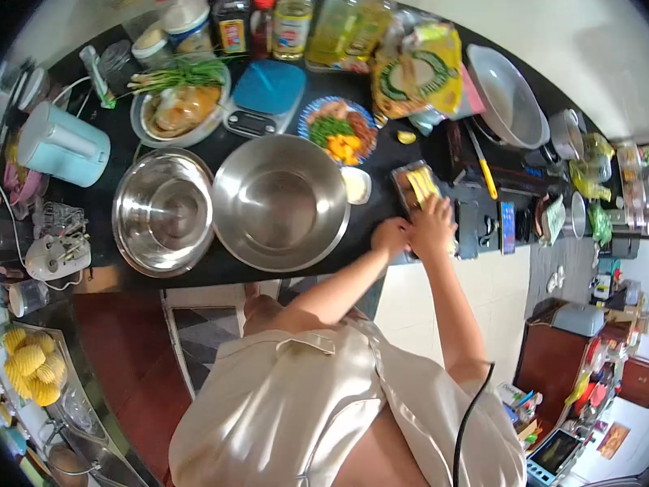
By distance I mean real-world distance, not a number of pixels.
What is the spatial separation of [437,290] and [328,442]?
330 mm

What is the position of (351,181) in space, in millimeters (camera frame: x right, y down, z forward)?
(56, -132, 517)

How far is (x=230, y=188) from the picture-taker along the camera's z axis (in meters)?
0.423

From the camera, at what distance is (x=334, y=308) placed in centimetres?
42.7

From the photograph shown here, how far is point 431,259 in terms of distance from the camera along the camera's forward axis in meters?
0.419

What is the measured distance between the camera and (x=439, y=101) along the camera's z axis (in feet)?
1.318

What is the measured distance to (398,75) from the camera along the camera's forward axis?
429mm

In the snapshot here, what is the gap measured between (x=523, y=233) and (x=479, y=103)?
0.524m

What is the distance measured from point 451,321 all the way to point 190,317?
4.316 ft

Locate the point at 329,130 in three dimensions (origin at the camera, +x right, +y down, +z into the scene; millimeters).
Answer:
(9, -241, 499)

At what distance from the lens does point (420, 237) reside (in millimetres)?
452

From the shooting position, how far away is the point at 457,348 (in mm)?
357

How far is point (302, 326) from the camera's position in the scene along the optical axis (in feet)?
1.139

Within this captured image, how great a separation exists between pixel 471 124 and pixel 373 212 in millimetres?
344

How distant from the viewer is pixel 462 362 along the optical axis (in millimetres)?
338

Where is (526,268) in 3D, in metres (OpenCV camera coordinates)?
(1.809, 0.219, 1.701)
